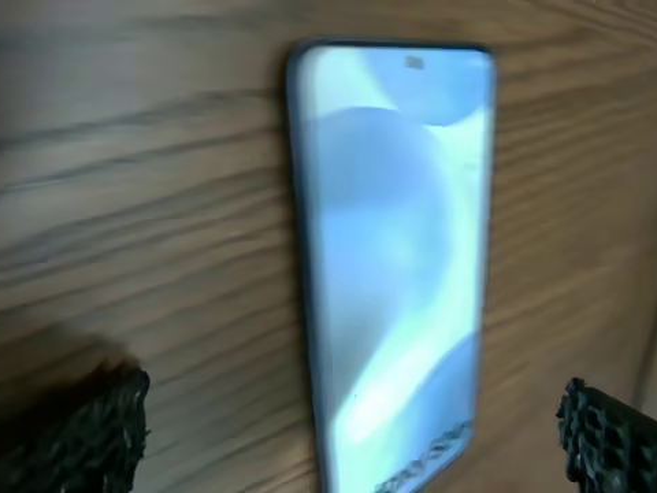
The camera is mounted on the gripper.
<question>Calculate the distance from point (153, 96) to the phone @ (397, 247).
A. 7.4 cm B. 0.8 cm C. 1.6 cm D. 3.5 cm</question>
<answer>A. 7.4 cm</answer>
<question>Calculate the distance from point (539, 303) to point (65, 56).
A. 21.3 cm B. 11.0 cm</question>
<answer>A. 21.3 cm</answer>
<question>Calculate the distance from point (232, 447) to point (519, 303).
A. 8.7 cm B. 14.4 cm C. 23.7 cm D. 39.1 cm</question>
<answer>B. 14.4 cm</answer>
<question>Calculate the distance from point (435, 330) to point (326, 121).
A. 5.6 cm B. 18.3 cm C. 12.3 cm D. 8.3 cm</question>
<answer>D. 8.3 cm</answer>
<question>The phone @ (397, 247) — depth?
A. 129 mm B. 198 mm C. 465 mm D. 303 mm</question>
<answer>A. 129 mm</answer>
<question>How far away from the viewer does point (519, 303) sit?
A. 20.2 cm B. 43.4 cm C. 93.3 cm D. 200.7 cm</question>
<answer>A. 20.2 cm</answer>
